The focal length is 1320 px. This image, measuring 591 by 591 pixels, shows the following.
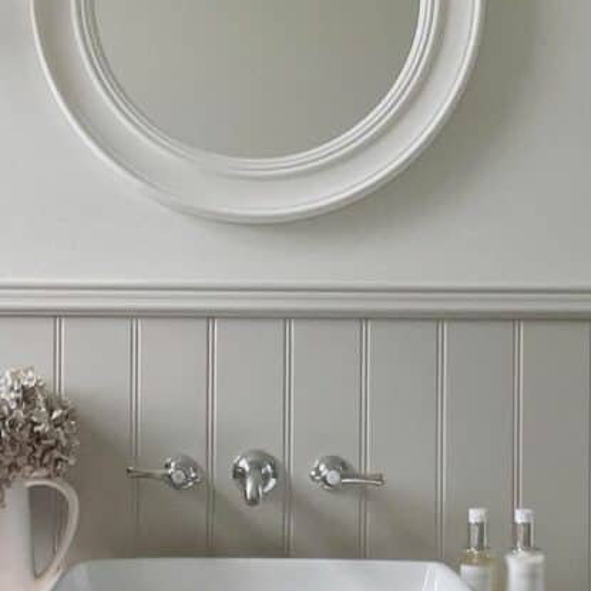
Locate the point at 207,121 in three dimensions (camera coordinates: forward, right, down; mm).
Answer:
(1697, -114, -224)

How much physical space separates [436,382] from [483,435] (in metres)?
0.09

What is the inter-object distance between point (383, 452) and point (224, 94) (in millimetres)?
506

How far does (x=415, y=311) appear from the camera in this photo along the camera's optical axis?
1.70 metres

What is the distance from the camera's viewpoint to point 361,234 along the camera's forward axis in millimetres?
1712

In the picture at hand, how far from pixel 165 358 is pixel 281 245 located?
209 millimetres

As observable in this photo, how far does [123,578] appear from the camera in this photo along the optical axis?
5.31 feet

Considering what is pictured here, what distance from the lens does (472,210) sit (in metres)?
1.72

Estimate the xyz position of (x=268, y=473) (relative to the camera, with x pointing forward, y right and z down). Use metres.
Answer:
(1.67, -0.03, 0.22)

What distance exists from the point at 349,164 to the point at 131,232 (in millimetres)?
294

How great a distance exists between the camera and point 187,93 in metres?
1.70

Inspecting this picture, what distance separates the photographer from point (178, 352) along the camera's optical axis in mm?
1704

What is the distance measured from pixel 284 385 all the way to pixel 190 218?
25 cm

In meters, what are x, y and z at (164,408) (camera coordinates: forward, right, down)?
(1.70, -0.17, 0.15)

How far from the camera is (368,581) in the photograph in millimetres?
1636

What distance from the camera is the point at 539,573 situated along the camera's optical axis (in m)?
1.58

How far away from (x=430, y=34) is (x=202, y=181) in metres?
0.35

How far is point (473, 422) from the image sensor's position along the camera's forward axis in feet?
5.63
